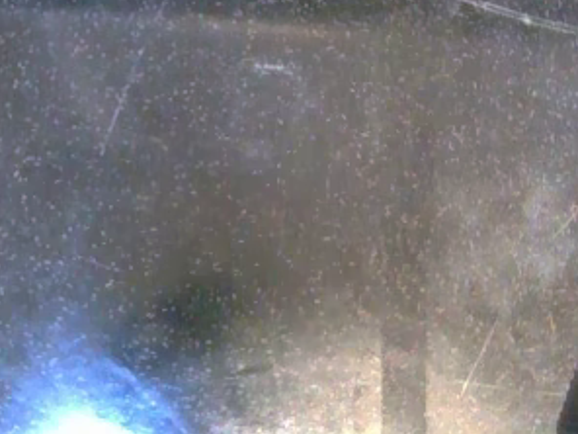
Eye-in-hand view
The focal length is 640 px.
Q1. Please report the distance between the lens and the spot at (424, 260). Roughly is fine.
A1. ~27cm

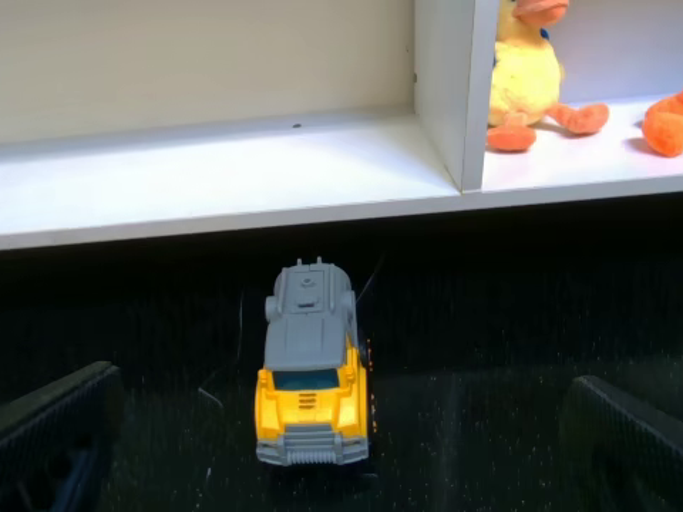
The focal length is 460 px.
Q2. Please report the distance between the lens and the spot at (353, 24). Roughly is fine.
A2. ~41cm

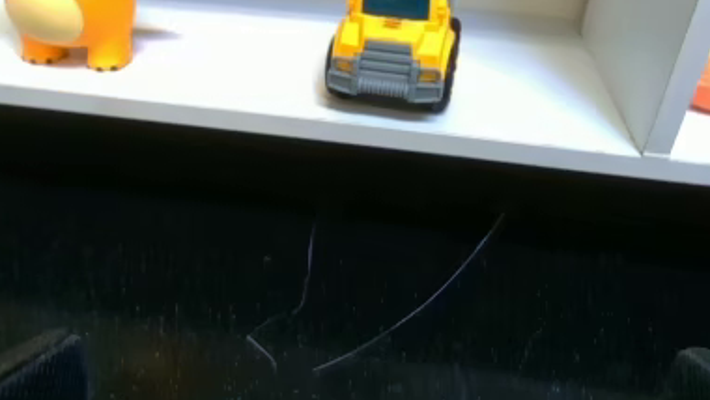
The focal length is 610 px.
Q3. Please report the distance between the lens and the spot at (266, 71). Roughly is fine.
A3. ~34cm

